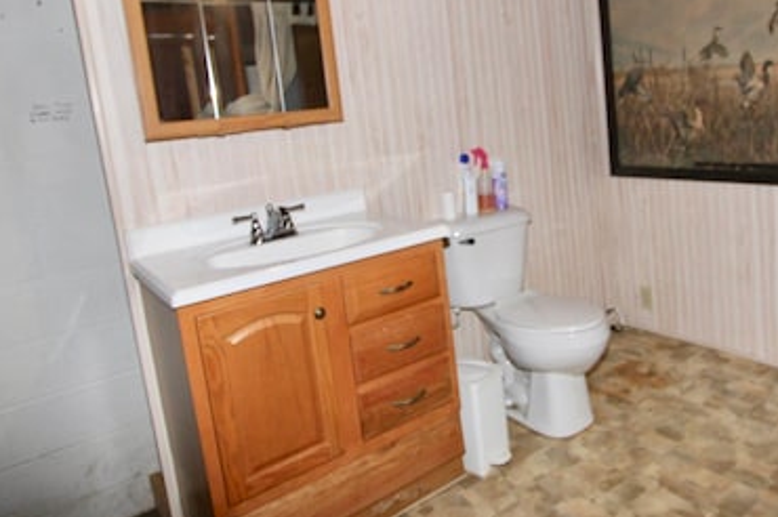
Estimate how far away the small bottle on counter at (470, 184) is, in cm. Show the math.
Endpoints: (468, 152), (470, 217)
Real size ≈ 25.9 cm
Size in pixels = √((470 - 468)² + (217 - 152)²) = 65 px
Focal length ≈ 670 px
Depth = focal length × real size / size in pixels = 670 × 25.9 / 65 = 267.0 cm
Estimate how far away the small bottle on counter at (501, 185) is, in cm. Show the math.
Endpoints: (498, 160), (503, 210)
Real size ≈ 20.8 cm
Size in pixels = √((503 - 498)² + (210 - 160)²) = 50 px
Depth = focal length × real size / size in pixels = 670 × 20.8 / 50 = 278.7 cm
